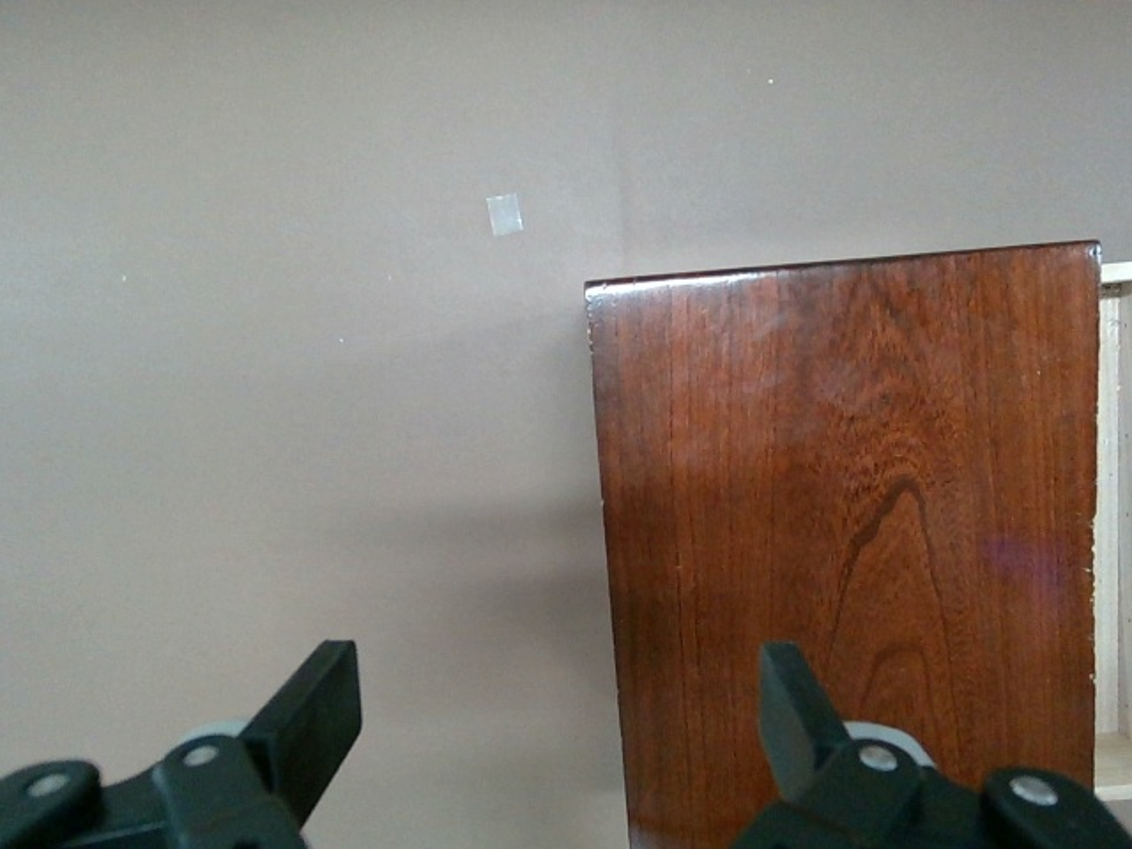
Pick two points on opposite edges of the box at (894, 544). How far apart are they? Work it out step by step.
Real span ≈ 25.1 cm
Opposite edges: (609, 568), (1090, 529)
Span in the image = √((1090 - 609)² + (568 - 529)²) = 483 px
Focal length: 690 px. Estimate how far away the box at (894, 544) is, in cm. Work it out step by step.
Distance from the camera = focal length × real span / span in the image = 690 × 25.1 / 483 = 35.9 cm
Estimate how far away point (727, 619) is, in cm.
36.6
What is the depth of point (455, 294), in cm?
54.6
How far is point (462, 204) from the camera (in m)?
0.538
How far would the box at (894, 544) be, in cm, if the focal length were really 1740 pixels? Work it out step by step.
Distance from the camera = focal length × real span / span in the image = 1740 × 25.1 / 483 = 90.4 cm
